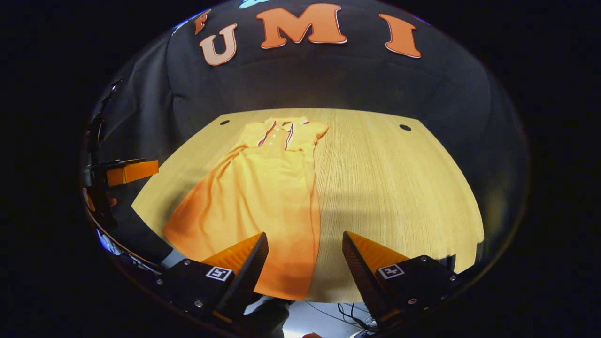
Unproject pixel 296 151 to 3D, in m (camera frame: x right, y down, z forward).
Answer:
(-0.011, -0.061, 0.383)

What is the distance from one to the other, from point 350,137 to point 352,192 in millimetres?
232

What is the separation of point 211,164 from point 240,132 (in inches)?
8.23

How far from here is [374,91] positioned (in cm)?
51.0

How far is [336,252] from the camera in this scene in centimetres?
19.3

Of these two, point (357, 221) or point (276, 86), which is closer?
point (357, 221)

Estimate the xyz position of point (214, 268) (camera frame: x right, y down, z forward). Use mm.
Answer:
(-56, 70, 65)

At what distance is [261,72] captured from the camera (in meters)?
0.526

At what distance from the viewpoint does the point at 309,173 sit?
1.021ft

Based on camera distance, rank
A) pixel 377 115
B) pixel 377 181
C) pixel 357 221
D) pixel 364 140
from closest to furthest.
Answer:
1. pixel 357 221
2. pixel 377 181
3. pixel 364 140
4. pixel 377 115

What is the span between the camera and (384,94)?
19.87 inches

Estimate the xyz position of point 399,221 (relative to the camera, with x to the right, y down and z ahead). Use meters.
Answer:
(0.176, 0.099, 0.214)

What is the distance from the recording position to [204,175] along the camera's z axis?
34.2 cm

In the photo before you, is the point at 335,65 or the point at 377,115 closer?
the point at 335,65

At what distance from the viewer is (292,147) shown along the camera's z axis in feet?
1.290

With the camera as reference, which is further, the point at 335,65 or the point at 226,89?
the point at 226,89

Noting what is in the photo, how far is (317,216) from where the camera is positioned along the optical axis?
0.789 feet

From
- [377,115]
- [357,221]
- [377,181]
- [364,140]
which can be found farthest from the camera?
[377,115]

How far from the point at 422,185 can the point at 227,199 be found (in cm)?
43.1

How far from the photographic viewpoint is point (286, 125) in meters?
0.506

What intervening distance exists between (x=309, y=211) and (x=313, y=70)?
617mm

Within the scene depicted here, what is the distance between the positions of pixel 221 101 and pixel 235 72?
0.202 m

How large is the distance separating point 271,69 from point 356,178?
0.630 metres
